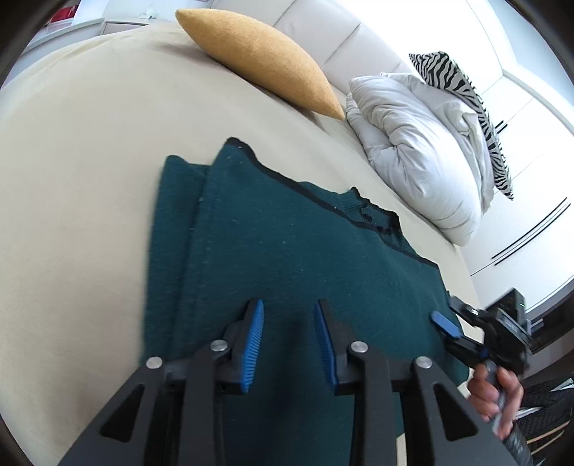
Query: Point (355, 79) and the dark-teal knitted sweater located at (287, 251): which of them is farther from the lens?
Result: point (355, 79)
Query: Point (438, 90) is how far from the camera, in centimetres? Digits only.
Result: 39.5
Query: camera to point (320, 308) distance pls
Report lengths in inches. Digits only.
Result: 4.1
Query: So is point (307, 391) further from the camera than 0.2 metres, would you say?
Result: nope
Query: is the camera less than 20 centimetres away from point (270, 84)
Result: nope
